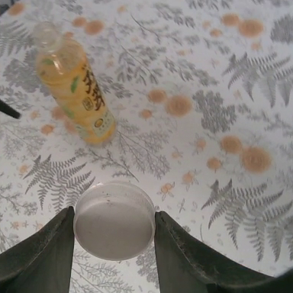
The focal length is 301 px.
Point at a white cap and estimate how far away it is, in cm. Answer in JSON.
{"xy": [114, 221], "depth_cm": 13.7}
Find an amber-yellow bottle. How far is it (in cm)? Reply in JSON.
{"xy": [75, 87], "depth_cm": 35.8}
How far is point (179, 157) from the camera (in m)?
0.453
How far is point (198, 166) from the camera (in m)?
0.441
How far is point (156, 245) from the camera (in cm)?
14.4
